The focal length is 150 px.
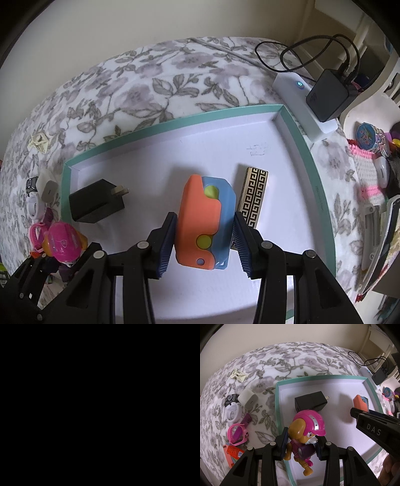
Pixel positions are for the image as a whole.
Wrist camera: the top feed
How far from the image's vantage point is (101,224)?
0.149m

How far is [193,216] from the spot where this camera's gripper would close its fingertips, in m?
0.027

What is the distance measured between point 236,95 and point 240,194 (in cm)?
14.1

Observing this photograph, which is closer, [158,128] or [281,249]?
[281,249]

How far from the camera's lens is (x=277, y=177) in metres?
0.157

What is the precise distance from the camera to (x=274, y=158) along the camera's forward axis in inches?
6.42

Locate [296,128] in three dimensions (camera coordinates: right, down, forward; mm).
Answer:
(105, -53, 143)

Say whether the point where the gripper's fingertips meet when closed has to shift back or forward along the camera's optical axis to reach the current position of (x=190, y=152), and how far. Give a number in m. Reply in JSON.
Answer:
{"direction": "forward", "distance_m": 0.039}

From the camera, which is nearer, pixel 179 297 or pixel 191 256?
pixel 191 256

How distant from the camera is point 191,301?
123 millimetres

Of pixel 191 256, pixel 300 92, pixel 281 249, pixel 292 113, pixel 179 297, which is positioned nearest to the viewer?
pixel 281 249

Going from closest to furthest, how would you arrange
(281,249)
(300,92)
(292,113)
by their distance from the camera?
1. (281,249)
2. (300,92)
3. (292,113)

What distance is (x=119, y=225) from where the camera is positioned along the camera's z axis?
148mm

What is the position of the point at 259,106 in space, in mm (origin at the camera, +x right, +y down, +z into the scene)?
(64, -77, 151)

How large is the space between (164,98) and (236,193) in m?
0.162

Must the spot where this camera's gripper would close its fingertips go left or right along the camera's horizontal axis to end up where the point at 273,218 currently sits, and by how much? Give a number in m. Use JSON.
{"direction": "right", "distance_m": 0.073}

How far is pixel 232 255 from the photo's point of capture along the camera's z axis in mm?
136

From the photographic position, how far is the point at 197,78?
0.673 ft

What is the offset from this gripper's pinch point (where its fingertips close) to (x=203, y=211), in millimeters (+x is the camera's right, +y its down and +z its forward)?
(0, -11, -24)

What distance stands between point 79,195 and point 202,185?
126 millimetres

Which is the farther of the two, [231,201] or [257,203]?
[257,203]

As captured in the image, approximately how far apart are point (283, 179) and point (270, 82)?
0.168 metres

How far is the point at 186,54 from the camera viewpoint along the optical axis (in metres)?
0.233

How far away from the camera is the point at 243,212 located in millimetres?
132

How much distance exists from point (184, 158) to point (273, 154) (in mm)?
103

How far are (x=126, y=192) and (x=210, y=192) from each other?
0.089 metres

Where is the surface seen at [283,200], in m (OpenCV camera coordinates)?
(0.088, 0.027, 0.149)
